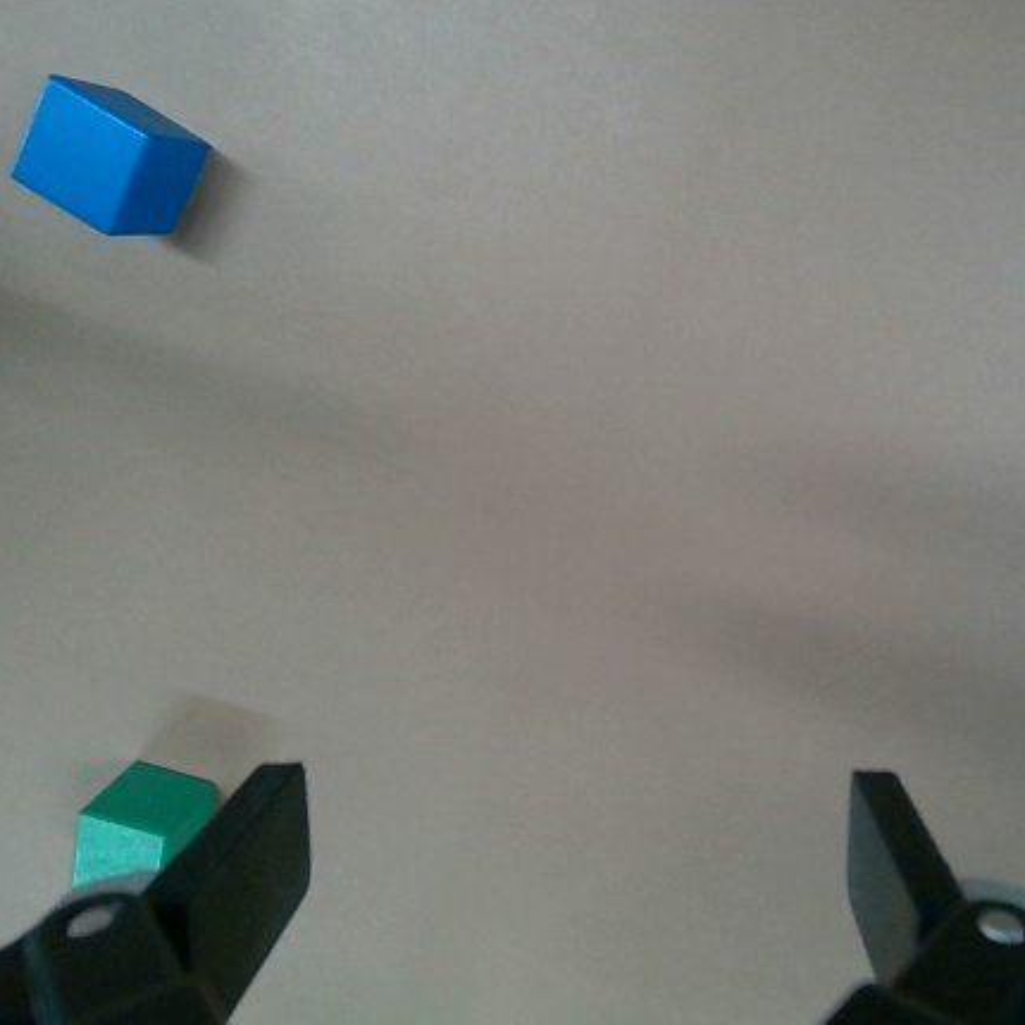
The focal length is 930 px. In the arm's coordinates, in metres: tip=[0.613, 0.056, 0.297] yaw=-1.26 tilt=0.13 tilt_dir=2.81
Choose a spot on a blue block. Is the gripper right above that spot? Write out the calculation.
Blue block: at (106, 156)
Where the gripper would land: (667, 446)
Gap right in the picture ≈ -0.239 m
Gap up in the picture ≈ 0.140 m
Picture right, in the arm's axes = (cos(yaw), sin(yaw)) = (cos(-1.26), sin(-1.26)) = (0.306, -0.952)
Picture up, in the arm's axes = (-sin(yaw), cos(yaw)) = (0.952, 0.306)
Move = gap right × picture right + gap up × picture up = -0.239 × (0.306, -0.952) + 0.140 × (0.952, 0.306) = (0.060, 0.270) m
New position = tip + move = (0.613, 0.056) + (0.060, 0.270) = (0.673, 0.326) m
Distance to move = √(0.060² + 0.270²) = 0.277 m
Lined up (within 0.02 m)? 0.277 ≥ 0.02, so no
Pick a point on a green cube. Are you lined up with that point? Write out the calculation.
Green cube: at (148, 811)
Where the gripper would land: (667, 446)
Gap right in the picture ≈ -0.280 m
Gap up in the picture ≈ -0.195 m
Picture right, in the arm's axes = (cos(yaw), sin(yaw)) = (cos(-1.26), sin(-1.26)) = (0.306, -0.952)
Picture up, in the arm's axes = (-sin(yaw), cos(yaw)) = (0.952, 0.306)
Move = gap right × picture right + gap up × picture up = -0.280 × (0.306, -0.952) + (-0.195) × (0.952, 0.306) = (-0.271, 0.207) m
New position = tip + move = (0.613, 0.056) + (-0.271, 0.207) = (0.342, 0.263) m
Distance to move = √((-0.271)² + 0.207²) = 0.341 m
Lined up (within 0.02 m)? 0.341 ≥ 0.02, so no
